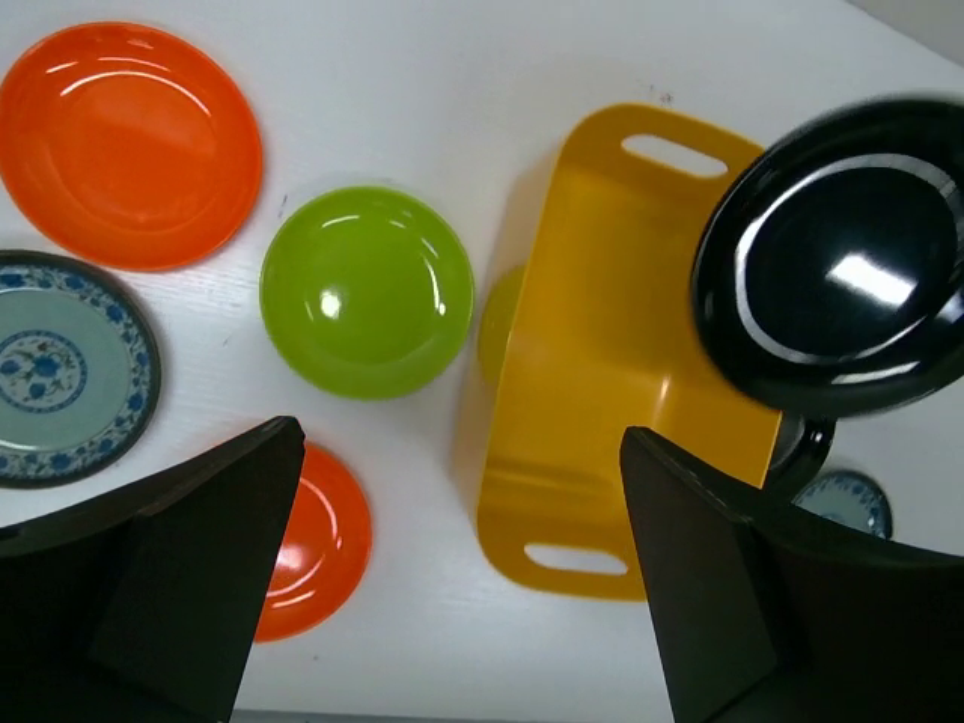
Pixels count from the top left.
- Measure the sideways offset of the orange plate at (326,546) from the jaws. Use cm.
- Something like 11.2 cm left.
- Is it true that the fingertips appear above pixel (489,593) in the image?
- Yes.
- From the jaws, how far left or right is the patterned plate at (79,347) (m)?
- 0.260 m left, more or less.
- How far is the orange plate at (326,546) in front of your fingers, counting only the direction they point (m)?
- Around 0.095 m forward.
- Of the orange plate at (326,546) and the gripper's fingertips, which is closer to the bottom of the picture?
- The orange plate at (326,546) is closer to the bottom edge than the gripper's fingertips.
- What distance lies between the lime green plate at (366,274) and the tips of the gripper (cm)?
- Around 30.3 cm to the lime green plate at (366,274).
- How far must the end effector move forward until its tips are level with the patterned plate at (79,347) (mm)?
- Around 170 mm forward.
